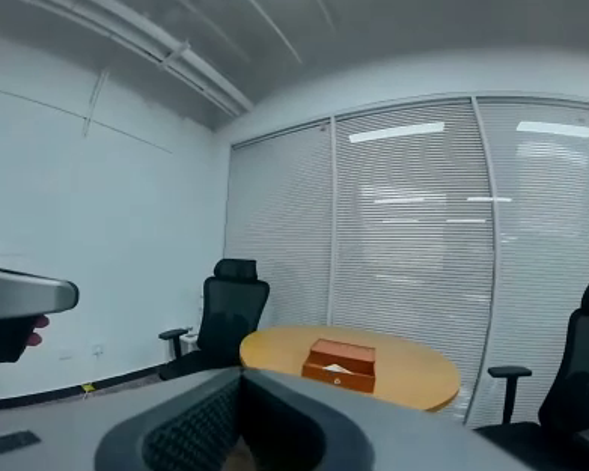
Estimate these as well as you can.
Relative to the camera, is the container at pixel (x=339, y=361) nearer than the spot at (x=363, y=167)? Answer yes or no.

yes

Distance, the spot at (x=225, y=218) to the spot at (x=232, y=212) (cm)? Tell me briefly.

approx 11 cm

The spot at (x=421, y=233) or the spot at (x=232, y=212), farther from camera? Tell me briefly.

That would be the spot at (x=232, y=212).

Where along the depth axis is the spot at (x=116, y=243), counting from the camera (cm)? Tell me briefly.

Roughly 144 cm from the viewpoint.

depth of the spot at (x=225, y=218)
Give it in cm. Tell me briefly.

It's about 226 cm away.

